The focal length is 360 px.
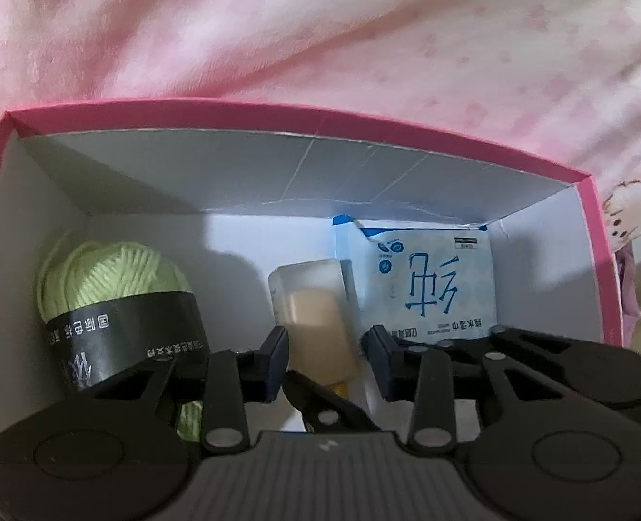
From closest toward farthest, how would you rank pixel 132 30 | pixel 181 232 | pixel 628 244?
pixel 132 30 → pixel 181 232 → pixel 628 244

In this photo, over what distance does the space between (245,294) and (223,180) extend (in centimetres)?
6.9

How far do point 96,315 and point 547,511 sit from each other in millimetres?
138

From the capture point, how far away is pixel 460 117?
16.7cm

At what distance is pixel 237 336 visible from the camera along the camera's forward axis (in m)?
0.191

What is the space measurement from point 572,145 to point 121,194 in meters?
0.258

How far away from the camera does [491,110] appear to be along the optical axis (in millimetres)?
162

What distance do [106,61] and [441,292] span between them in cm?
22.5

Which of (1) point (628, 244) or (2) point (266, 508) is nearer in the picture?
(2) point (266, 508)

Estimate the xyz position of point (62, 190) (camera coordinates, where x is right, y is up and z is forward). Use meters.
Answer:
(-0.128, 0.034, 0.140)

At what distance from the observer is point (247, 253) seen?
0.202 metres

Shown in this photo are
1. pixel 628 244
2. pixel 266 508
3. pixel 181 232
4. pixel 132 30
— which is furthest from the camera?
pixel 628 244

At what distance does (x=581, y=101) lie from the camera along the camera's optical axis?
5.72 inches

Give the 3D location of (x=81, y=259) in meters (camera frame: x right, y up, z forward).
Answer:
(-0.100, 0.000, 0.124)

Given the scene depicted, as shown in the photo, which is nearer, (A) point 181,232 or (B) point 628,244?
(A) point 181,232

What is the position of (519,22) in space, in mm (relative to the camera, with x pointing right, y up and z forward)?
(90, 108, 115)

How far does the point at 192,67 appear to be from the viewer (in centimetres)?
12.9

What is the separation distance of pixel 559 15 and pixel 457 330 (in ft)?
0.642

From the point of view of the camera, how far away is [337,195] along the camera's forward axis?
0.183 m

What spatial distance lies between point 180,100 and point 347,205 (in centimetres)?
11.9

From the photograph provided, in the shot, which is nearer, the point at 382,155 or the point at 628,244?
the point at 382,155

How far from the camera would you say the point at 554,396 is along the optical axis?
0.069m

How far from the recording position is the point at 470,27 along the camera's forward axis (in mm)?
122
